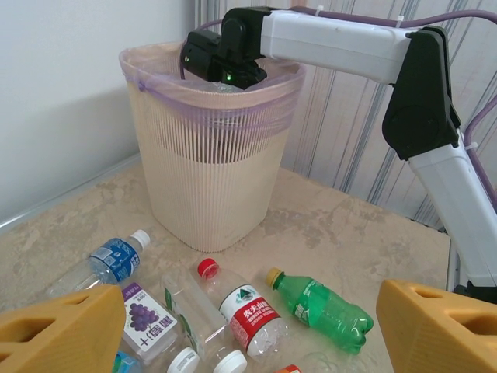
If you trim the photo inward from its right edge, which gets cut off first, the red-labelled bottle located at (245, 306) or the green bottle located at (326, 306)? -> the green bottle
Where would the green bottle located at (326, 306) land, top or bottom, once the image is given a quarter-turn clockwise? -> bottom
